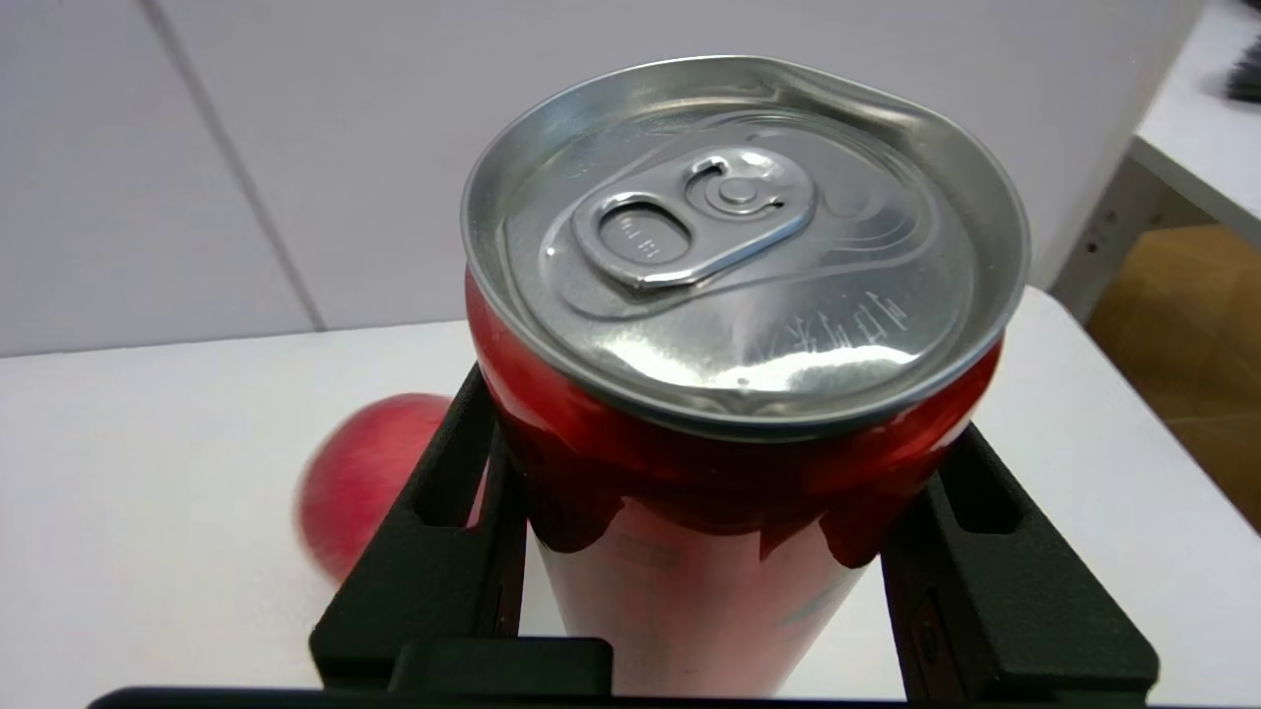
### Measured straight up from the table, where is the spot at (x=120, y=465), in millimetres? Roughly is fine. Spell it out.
Zero millimetres.

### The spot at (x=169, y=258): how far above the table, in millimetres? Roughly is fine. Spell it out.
Sixty millimetres.

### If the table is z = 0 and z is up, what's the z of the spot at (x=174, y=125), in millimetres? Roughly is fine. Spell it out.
One hundred twenty-nine millimetres.

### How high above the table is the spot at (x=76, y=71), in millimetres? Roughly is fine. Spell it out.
One hundred fifty-three millimetres.

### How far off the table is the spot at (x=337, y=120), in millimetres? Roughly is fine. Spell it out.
One hundred twenty-six millimetres.

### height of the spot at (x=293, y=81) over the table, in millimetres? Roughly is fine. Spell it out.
One hundred forty-five millimetres.

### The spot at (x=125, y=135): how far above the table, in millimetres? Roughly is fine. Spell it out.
One hundred twenty-six millimetres.

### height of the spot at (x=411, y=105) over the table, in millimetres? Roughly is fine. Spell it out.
One hundred thirty millimetres.

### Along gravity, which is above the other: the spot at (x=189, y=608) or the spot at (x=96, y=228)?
The spot at (x=96, y=228).

